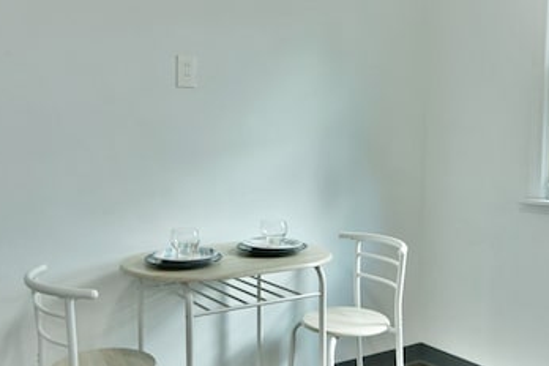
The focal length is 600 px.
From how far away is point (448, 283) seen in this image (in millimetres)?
3028

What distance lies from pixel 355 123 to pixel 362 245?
0.59 metres

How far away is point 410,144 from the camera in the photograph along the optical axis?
3.08 m

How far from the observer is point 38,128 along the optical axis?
6.79 feet

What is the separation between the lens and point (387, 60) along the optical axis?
2955 millimetres

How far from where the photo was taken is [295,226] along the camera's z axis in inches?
106

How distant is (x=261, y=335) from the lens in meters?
2.58

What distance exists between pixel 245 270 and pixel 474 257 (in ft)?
4.58

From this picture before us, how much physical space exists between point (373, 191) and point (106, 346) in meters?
1.43

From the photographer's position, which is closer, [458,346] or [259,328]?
[259,328]

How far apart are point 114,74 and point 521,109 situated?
174 centimetres

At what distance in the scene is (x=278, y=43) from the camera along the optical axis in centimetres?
260

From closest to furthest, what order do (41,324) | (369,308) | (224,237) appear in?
(41,324)
(224,237)
(369,308)

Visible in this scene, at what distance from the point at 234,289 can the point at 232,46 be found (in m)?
1.01

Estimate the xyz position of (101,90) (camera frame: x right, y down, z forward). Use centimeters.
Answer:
(-63, -34, 218)

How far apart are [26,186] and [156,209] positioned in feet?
1.62

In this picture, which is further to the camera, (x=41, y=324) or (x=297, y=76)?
(x=297, y=76)

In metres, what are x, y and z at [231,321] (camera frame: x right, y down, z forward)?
(-0.18, 0.58, 2.54)

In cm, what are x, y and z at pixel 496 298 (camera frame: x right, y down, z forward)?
(102, 53, 281)

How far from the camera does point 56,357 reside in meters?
2.13

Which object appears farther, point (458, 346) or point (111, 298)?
point (458, 346)

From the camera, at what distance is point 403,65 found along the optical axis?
3015 millimetres

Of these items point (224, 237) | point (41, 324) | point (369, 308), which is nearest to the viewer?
point (41, 324)
